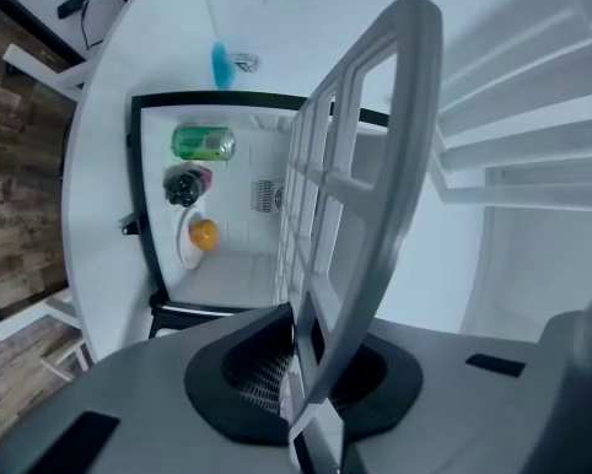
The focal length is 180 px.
Prompt: Pick the nearer of the spot at pixel (416, 302) and the spot at pixel (437, 206).
Response: the spot at pixel (437, 206)

Prompt: So how far away from us is the spot at pixel (243, 280) in this picture? Report lengths in inches.
Response: ~17.9 inches

Prompt: How far from the camera would you say the spot at pixel (170, 312) is? Report lengths in inches.
Response: ~13.2 inches

Prompt: How long would a straight line from the spot at pixel (177, 139) to the spot at pixel (243, 280) be? Report lengths in inches.
Response: ~13.6 inches

Prompt: Out of the spot at pixel (166, 172) and the spot at pixel (222, 163), which is closer in?
Response: the spot at pixel (166, 172)

Prompt: Range to the spot at pixel (177, 139)? Report lengths in inches.
Response: ~10.8 inches

Prompt: Not the pixel distance, the real one: how far is the spot at pixel (416, 302) from the spot at pixel (437, 206)? Report lengths in inches.
Response: ~22.8 inches

